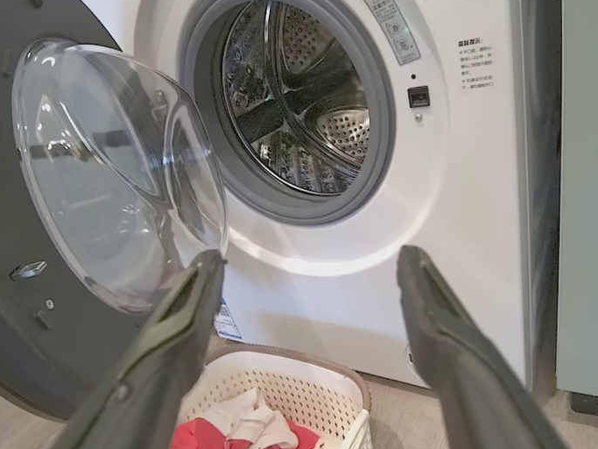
[request] Work out how far the spot at pixel [527, 41] is from the camera's viewpoint.
[reply] 14.8 in
[request] Work out how far the spot at pixel [205, 436] is from the camera's viewpoint.
[reply] 22.9 in
[request] Work out how far the spot at pixel [221, 109] is from the camera's viewpoint.
[reply] 26.1 in
[request] Work out how far the spot at pixel [328, 259] is from the camera's viewpoint.
[reply] 25.9 in
[request] Work out how far the spot at pixel [593, 225] is from the camera's viewpoint.
[reply] 16.8 in
[request] Work out how far the spot at pixel [70, 209] is from the camera's viewpoint.
[reply] 12.7 in
[request] Estimate the camera's range to the spot at pixel [1, 412].
[reply] 37.3 in
